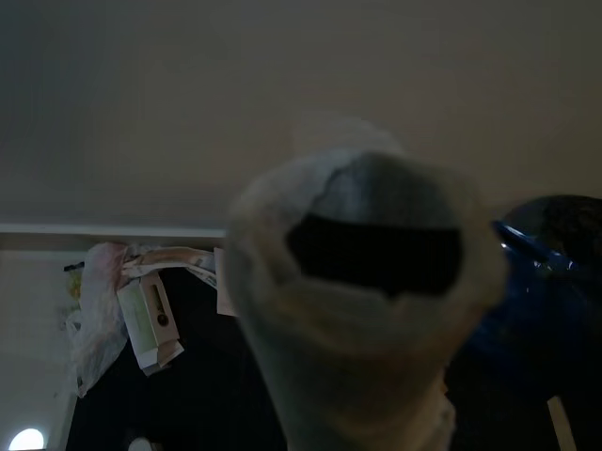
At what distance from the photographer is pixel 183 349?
74.4 cm

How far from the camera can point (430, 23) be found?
346 mm

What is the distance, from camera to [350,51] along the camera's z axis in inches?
14.75

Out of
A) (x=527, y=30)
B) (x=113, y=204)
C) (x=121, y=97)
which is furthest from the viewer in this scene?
(x=113, y=204)

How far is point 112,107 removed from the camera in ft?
1.441

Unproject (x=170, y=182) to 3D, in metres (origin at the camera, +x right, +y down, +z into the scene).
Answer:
(-0.211, -0.063, 0.603)

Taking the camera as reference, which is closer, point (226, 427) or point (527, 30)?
point (527, 30)

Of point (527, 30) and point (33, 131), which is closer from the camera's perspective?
point (527, 30)

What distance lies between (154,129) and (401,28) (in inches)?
12.21

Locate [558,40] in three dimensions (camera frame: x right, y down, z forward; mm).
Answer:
(243, -174, 365)

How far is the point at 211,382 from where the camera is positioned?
0.723m

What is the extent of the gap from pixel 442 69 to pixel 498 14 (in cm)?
6.9

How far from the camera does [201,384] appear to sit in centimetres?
72.1

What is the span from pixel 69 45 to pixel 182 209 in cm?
35.8

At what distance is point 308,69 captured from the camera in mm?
395

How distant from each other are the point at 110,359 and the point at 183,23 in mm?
626

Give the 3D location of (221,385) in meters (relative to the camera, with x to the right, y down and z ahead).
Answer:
(-0.157, 0.310, 0.723)

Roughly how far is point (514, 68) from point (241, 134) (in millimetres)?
317

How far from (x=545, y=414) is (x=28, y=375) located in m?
0.958

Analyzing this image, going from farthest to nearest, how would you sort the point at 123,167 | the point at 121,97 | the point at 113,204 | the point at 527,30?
the point at 113,204, the point at 123,167, the point at 121,97, the point at 527,30

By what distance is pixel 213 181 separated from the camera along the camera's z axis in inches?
23.69

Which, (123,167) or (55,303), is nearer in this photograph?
(123,167)

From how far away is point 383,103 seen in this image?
1.446 feet
